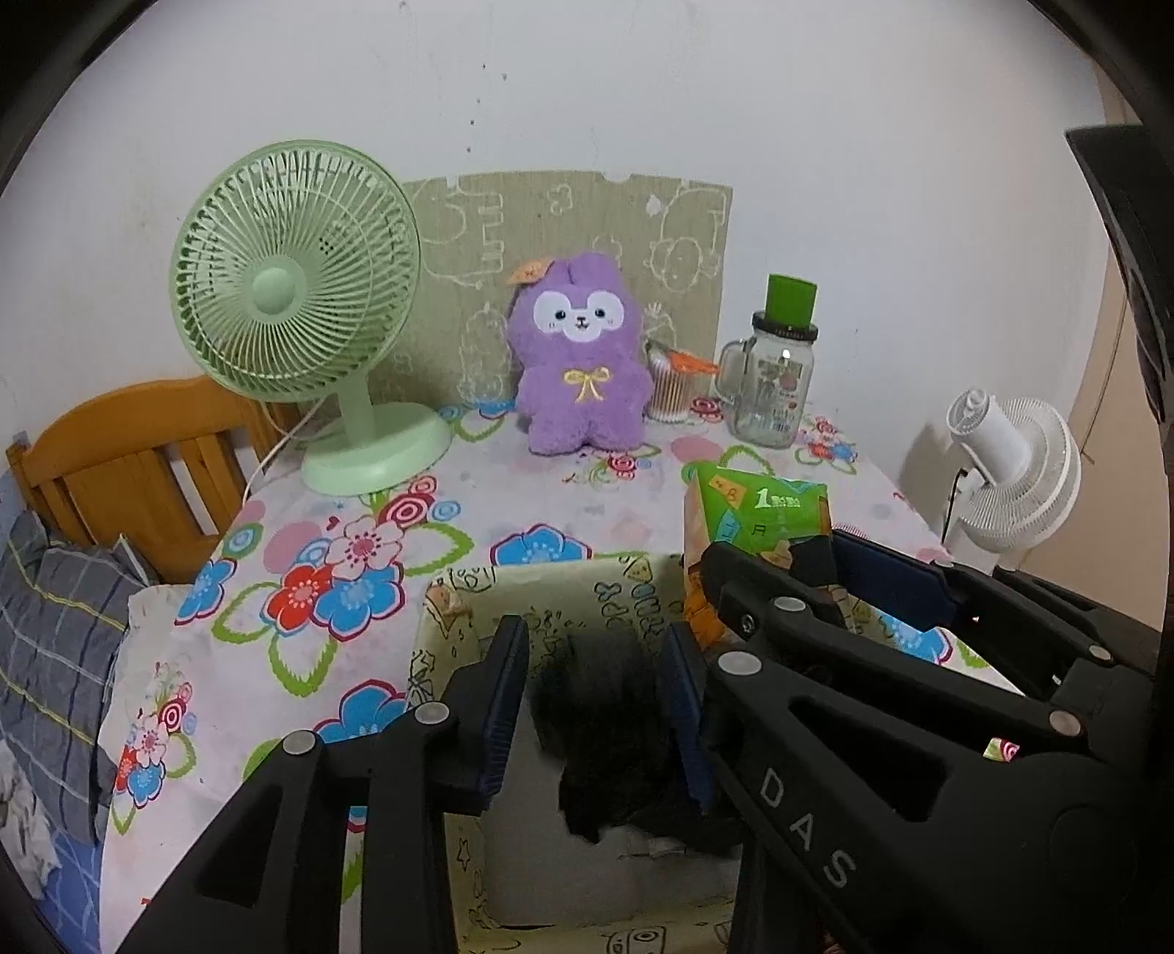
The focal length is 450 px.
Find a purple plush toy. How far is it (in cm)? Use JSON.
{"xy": [580, 351], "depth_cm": 41.1}
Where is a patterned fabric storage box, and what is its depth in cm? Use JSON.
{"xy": [630, 580], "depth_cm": 19.3}
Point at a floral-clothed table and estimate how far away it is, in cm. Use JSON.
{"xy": [514, 514], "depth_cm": 37.4}
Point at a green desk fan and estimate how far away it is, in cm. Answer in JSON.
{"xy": [294, 294], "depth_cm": 23.7}
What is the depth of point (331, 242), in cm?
23.0
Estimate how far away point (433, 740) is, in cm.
6.9
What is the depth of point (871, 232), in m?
0.447
